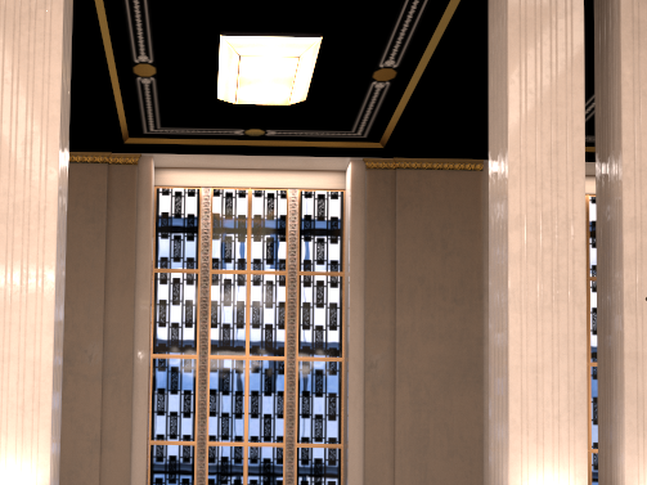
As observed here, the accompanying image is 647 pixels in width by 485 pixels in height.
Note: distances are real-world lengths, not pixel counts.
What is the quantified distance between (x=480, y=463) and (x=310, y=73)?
20.6 feet

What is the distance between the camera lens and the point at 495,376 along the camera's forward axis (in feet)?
35.2

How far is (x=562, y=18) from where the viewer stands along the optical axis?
36.4 feet

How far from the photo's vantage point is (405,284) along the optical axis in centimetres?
1727

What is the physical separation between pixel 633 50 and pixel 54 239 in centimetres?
555

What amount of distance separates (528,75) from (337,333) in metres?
7.52

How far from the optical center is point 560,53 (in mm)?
11007

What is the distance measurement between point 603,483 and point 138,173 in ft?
30.1

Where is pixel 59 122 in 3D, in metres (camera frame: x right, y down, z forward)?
(-2.39, -1.09, 10.37)

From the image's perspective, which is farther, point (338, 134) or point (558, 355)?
point (338, 134)

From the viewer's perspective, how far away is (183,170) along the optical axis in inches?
707

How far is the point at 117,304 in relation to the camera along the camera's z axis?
1678 cm

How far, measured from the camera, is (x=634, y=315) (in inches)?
414

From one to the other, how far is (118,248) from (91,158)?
1429 mm

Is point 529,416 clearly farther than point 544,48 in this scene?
No

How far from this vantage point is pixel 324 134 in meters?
17.0

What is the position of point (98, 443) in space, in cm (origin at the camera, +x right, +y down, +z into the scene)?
(-329, 292, 1624)

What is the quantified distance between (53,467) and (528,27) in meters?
5.90

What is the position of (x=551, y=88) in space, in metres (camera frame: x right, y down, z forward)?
(2.04, -1.36, 10.93)

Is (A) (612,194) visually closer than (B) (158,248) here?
Yes

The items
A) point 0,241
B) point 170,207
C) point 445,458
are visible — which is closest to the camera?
point 0,241

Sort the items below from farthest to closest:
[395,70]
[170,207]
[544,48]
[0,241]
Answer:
1. [170,207]
2. [395,70]
3. [544,48]
4. [0,241]

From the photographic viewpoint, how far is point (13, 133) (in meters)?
10.3
